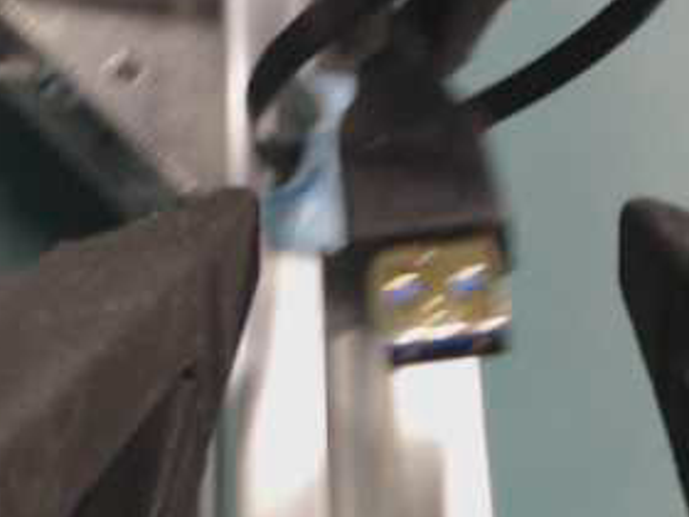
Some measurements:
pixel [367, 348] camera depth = 18.5 cm
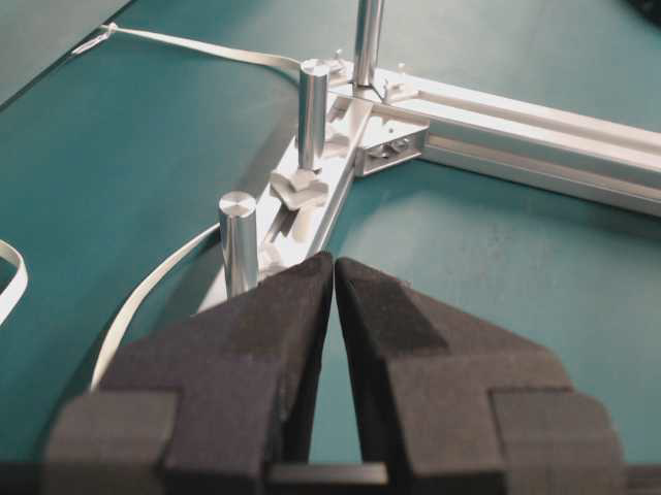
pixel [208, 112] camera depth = 37.0 cm
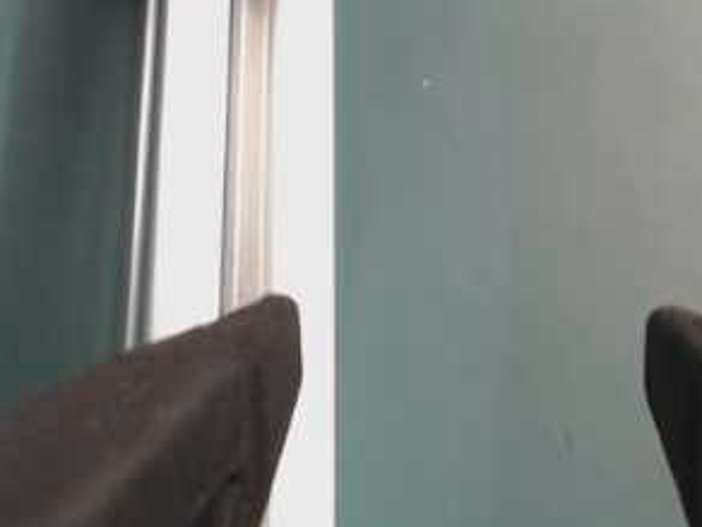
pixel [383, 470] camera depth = 26.5 cm
